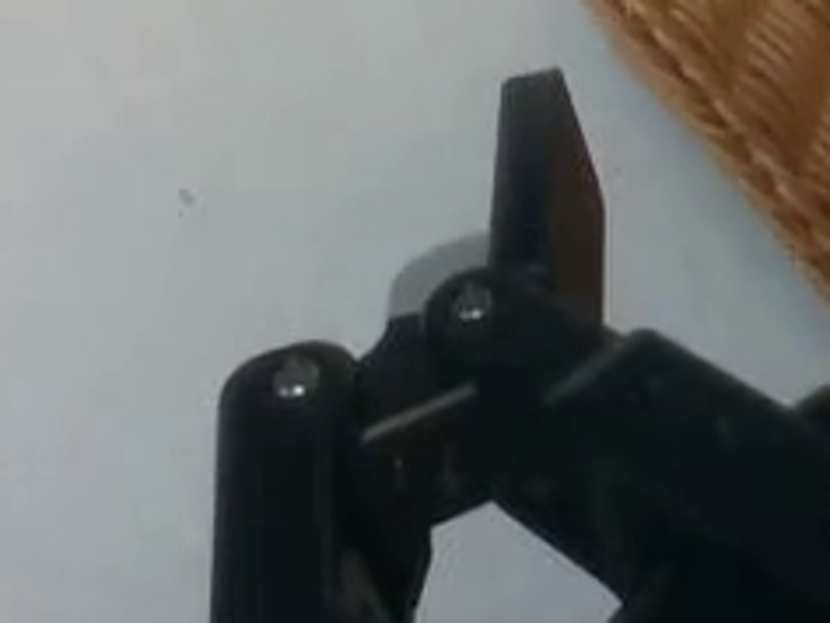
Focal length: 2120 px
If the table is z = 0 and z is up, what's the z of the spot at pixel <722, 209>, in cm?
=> 0.0 cm.
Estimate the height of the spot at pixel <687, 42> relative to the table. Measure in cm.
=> 6.3 cm.
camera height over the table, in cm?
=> 49.7 cm.
